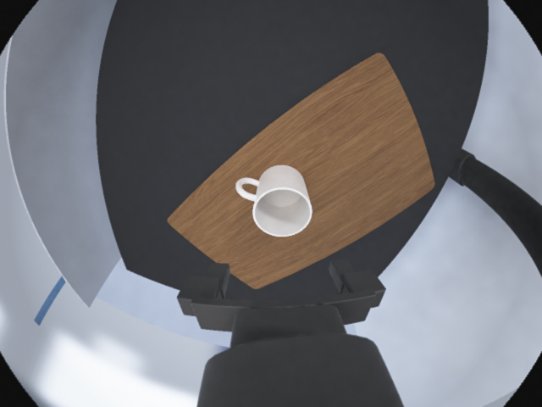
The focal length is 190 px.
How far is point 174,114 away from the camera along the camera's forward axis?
296 millimetres

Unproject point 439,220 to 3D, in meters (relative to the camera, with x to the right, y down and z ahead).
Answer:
(0.504, 0.052, 0.418)

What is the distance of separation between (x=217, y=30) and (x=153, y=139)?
0.239 m

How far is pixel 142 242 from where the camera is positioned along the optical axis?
474 mm

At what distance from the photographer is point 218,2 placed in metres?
0.187

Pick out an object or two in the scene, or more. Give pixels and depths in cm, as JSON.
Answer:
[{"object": "mug", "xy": [280, 203], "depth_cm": 38.1}]

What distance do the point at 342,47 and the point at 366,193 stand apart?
287 mm

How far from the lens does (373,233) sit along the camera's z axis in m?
0.425

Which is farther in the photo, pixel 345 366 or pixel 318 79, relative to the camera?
pixel 318 79

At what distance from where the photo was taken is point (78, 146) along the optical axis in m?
0.296

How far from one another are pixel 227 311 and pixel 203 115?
314 mm

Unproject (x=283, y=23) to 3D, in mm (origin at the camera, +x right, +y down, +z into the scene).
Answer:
(20, -289, 212)

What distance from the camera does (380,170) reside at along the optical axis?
0.338m

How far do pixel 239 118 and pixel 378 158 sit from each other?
0.891 feet

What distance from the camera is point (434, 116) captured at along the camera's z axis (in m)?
0.267

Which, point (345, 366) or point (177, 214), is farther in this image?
point (177, 214)

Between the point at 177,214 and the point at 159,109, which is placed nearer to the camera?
the point at 159,109

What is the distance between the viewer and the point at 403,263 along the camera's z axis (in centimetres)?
52.5
